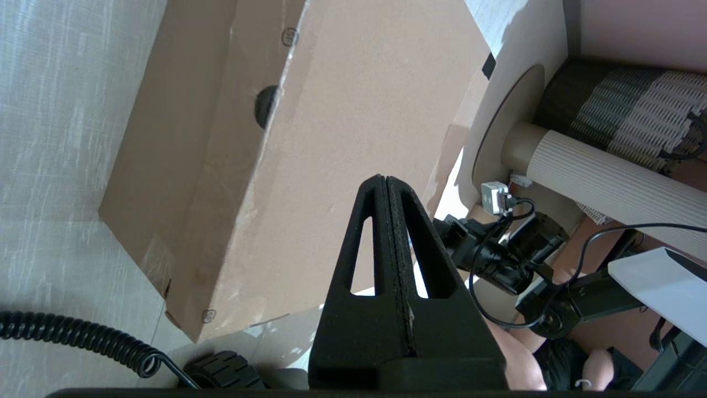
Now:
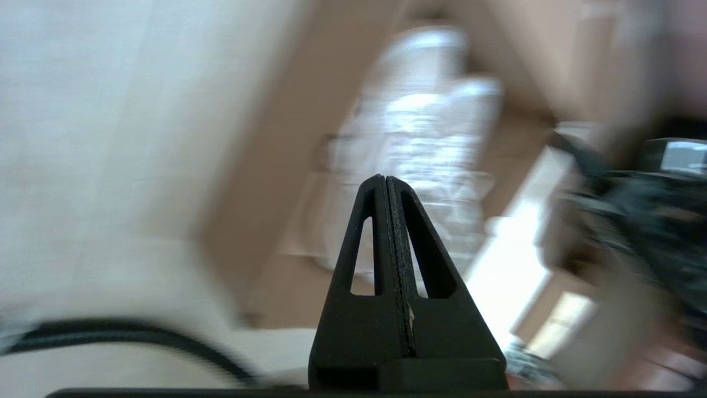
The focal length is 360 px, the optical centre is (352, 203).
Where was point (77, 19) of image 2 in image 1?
out of view
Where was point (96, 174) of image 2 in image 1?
out of view
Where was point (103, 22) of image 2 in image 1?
out of view
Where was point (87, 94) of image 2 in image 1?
out of view
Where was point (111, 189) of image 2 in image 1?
out of view
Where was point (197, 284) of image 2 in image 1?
[57, 262]
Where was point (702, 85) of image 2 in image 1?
[597, 21]
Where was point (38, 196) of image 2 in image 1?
out of view
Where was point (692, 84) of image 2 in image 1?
[590, 19]
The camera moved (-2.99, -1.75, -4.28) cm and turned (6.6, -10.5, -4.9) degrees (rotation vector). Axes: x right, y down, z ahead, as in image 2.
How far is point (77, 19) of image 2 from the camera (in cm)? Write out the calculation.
Match in image 1: out of view, so can't triangulate
Estimated depth ~ 20.5 cm
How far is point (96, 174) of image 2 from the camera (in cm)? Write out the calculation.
Match in image 1: out of view, so can't triangulate
Estimated depth ~ 25.5 cm
